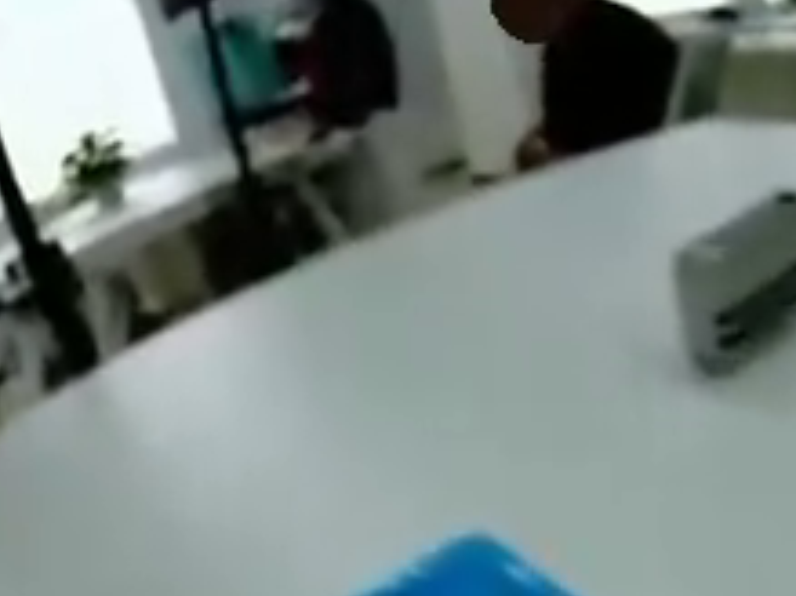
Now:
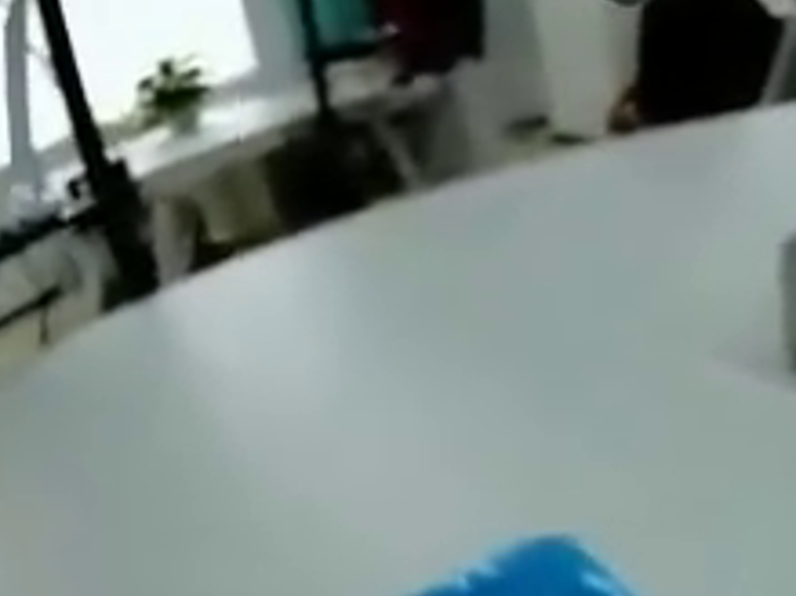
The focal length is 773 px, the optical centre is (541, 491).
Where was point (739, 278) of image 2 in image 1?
[644, 295]
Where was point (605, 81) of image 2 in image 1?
[515, 118]
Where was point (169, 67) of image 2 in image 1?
[91, 141]
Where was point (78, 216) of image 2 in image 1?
[18, 297]
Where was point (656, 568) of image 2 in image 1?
[576, 561]
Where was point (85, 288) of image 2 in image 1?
[26, 370]
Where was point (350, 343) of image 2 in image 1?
[286, 393]
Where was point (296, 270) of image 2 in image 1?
[228, 329]
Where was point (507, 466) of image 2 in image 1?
[436, 488]
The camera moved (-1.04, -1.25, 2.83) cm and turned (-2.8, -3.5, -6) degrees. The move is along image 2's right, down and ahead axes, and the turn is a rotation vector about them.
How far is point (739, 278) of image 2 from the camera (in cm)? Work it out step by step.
Match in image 1: (644, 295)
Lens distortion: too large to triangulate
Depth ≈ 46.2 cm
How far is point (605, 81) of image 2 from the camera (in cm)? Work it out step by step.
Match in image 1: (515, 118)
Lens distortion: too large to triangulate
Depth ≈ 339.9 cm
